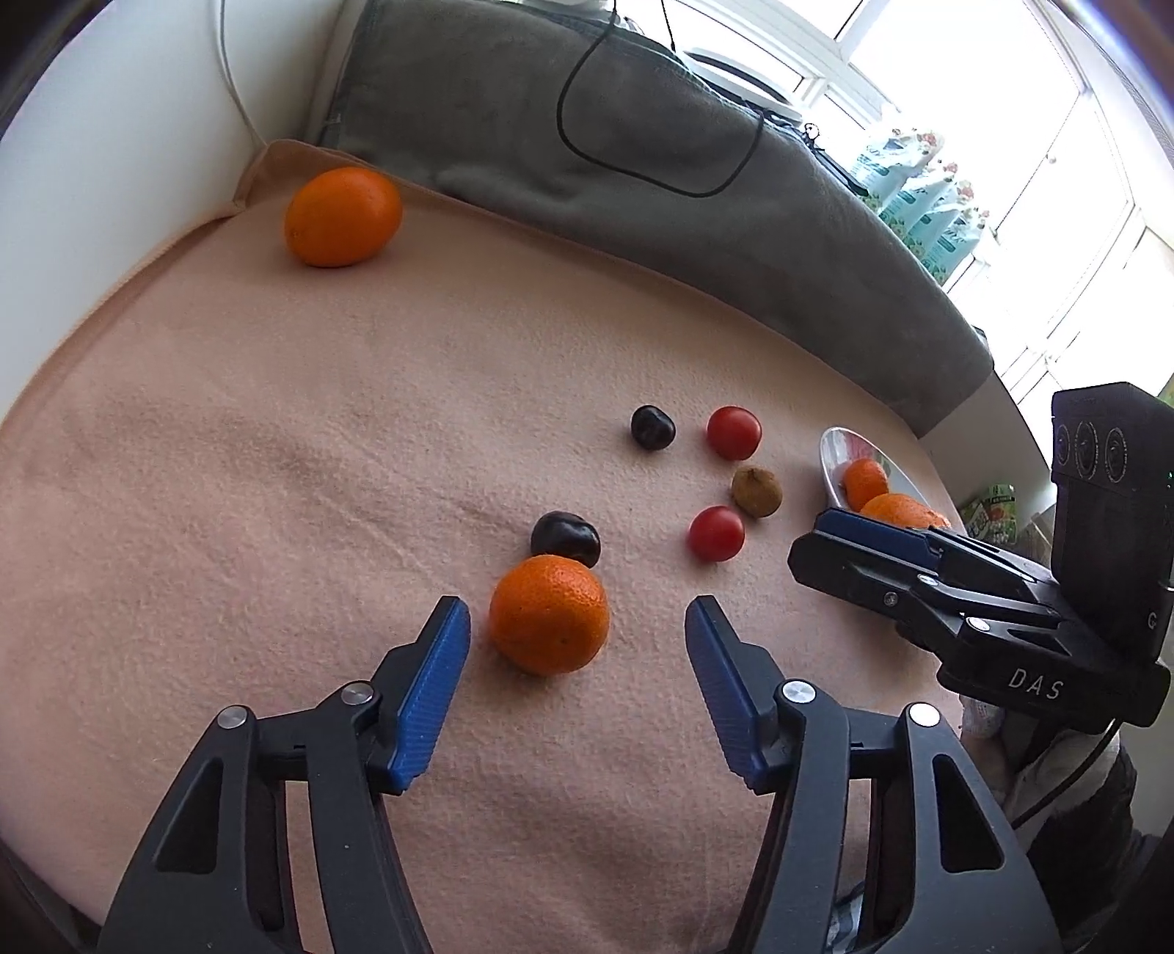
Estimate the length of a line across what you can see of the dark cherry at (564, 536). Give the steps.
True size ≈ 2.5 cm
Opposite edges: (532, 529), (600, 544)
Apparent size = √((600 - 532)² + (544 - 529)²) = 70 px
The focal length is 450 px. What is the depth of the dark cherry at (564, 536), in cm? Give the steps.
Distance = focal length · true size / apparent size = 450 · 2.5 / 70 = 16.1 cm
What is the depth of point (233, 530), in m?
0.115
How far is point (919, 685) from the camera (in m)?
0.213
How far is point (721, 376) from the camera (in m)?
0.328
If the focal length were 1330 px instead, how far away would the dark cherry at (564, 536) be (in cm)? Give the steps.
Distance = focal length · true size / apparent size = 1330 · 2.5 / 70 = 47.5 cm
